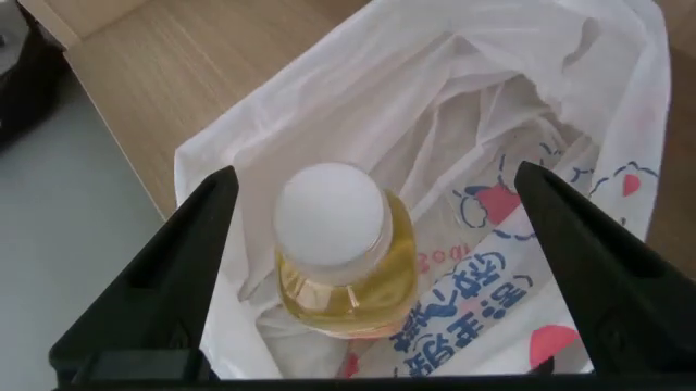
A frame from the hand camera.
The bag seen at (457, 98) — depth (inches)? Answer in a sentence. Relative to the camera, the bag seen at (457, 98) sits at a depth of 12.5 inches.
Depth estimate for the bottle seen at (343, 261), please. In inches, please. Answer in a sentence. The distance from the camera to the bottle seen at (343, 261) is 3.8 inches.
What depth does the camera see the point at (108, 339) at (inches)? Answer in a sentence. Measured from the camera, the point at (108, 339) is 2.5 inches away.
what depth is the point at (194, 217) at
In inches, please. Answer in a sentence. The distance between the camera and the point at (194, 217) comes out to 3.7 inches.
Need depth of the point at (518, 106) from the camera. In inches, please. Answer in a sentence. From where the picture was taken, the point at (518, 106) is about 12.1 inches away.
